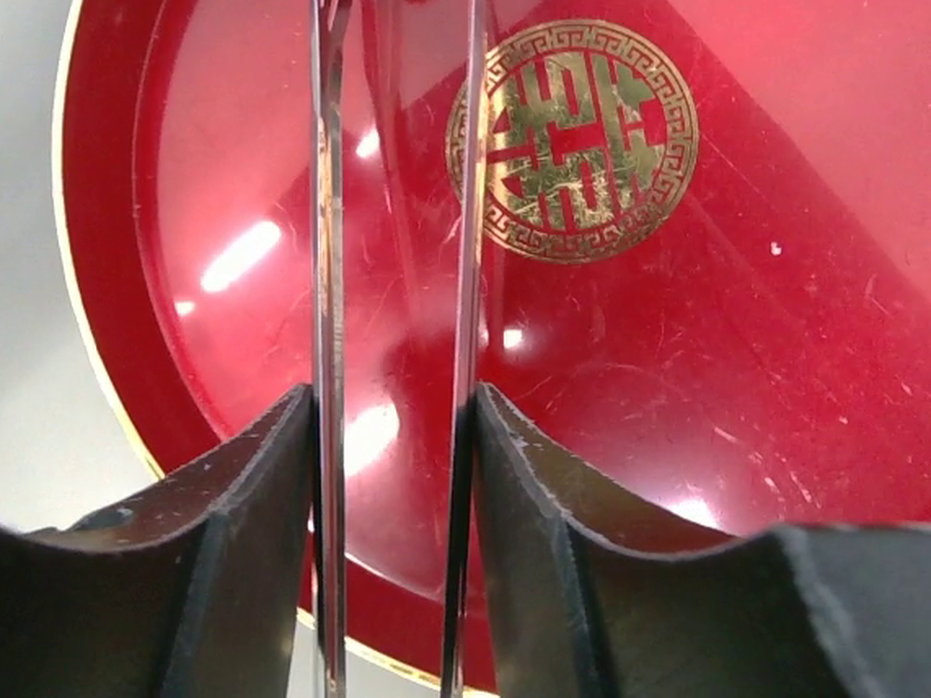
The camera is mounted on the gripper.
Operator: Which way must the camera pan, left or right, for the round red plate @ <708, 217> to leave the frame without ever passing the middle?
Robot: left
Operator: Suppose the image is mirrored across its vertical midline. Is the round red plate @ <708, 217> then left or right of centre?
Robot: left
